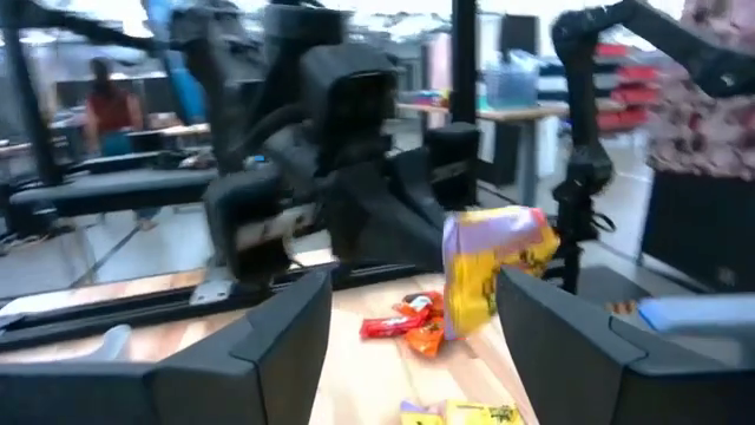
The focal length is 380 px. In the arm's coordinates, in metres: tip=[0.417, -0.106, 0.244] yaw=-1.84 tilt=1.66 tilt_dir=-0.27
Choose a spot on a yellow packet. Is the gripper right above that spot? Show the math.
Yellow packet: pixel (463, 407)
Going straight down, the gripper lands: below the image
Gap right in the image ≈ 0.051 m
Gap up in the image ≈ 0.198 m
Image right, in the arm's axes = (cos(yaw), sin(yaw)) = (cos(-1.84), sin(-1.84)) = (-0.266, -0.964)
Image up, in the arm's axes = (-sin(yaw), cos(yaw)) = (0.964, -0.266)
Move = gap right * image right + gap up * image up = 0.051 * (-0.266, -0.964) + 0.198 * (0.964, -0.266) = (0.177, -0.102) m
Goal = tip + move = (0.417, -0.106) + (0.177, -0.102) = (0.594, -0.208) m
Length of the move = sqrt(0.177^2 + (-0.102)^2) = 0.204 m
Lined up (within 0.02 m)? 0.204 >= 0.02, so no
